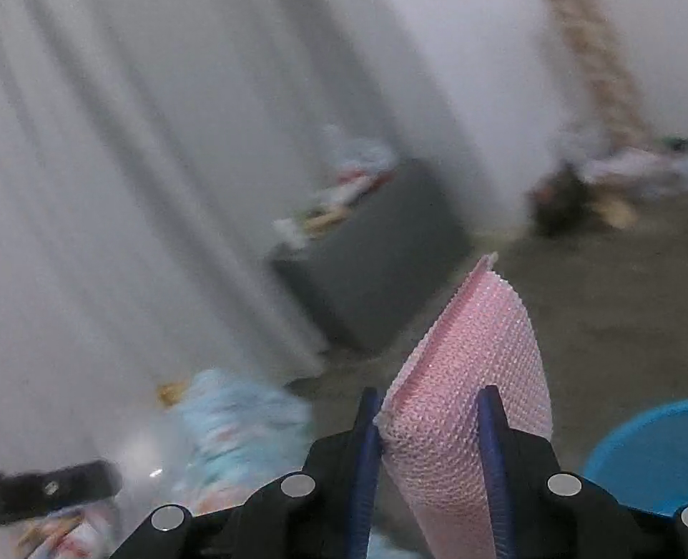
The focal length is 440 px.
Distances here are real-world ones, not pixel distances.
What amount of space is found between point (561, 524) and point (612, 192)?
1374 mm

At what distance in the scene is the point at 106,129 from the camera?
1.09 m

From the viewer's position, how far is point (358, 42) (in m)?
1.39

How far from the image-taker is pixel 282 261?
4.373ft

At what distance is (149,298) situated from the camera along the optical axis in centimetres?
119.4

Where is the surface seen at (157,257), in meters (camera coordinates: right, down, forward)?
(-0.532, -0.065, 1.175)

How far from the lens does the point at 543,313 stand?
3.346 feet

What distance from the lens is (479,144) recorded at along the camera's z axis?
1.32 meters

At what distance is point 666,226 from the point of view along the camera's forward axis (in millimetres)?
941

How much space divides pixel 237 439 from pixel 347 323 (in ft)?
2.81

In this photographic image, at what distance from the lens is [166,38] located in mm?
1196

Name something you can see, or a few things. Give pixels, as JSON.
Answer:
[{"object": "pink textured sponge", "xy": [468, 398]}]

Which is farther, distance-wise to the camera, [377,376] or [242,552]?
[377,376]

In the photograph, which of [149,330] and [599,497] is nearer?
[599,497]

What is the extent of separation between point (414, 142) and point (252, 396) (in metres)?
1.21

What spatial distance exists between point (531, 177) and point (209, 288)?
112.0cm

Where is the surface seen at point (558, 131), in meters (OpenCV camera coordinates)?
(0.755, -0.551, 1.403)

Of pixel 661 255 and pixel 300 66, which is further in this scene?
pixel 300 66
